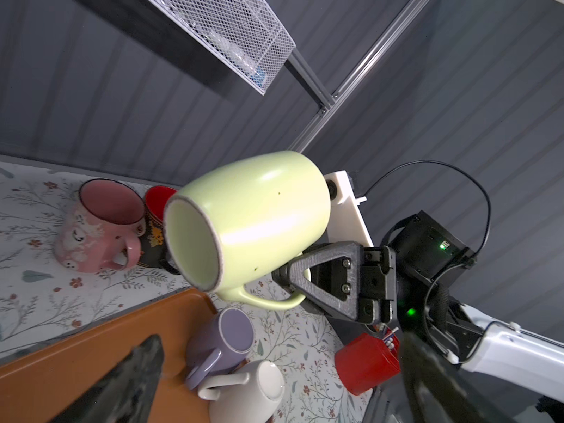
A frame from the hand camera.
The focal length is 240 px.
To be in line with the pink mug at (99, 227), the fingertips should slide 0.244 metres to the left.
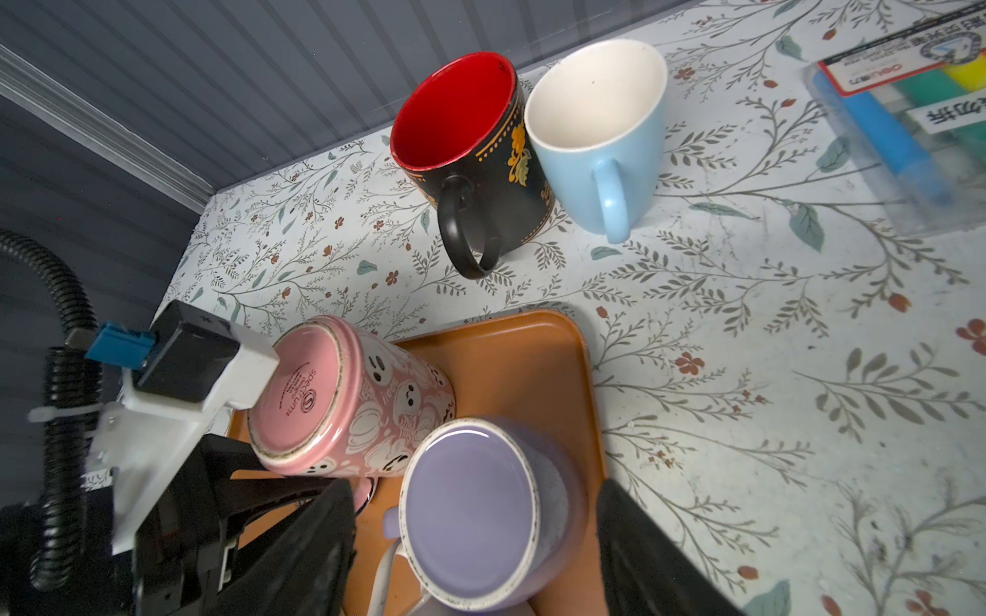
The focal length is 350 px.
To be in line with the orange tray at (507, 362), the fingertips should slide 0.028 metres to the right.
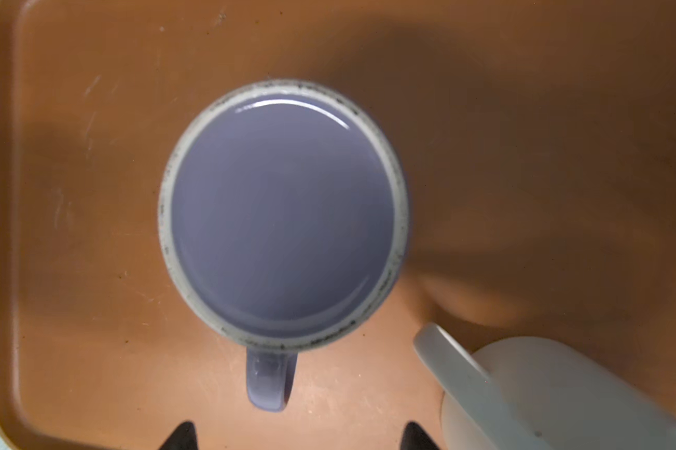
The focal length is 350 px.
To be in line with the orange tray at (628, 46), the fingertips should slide 0.152 metres to the right.
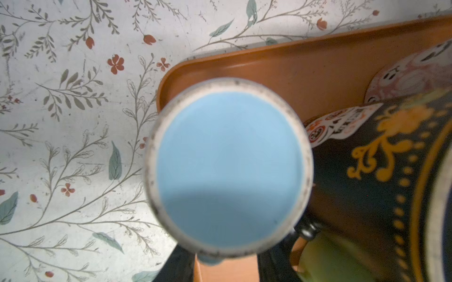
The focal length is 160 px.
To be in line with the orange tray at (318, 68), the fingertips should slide 0.095 metres to the right.
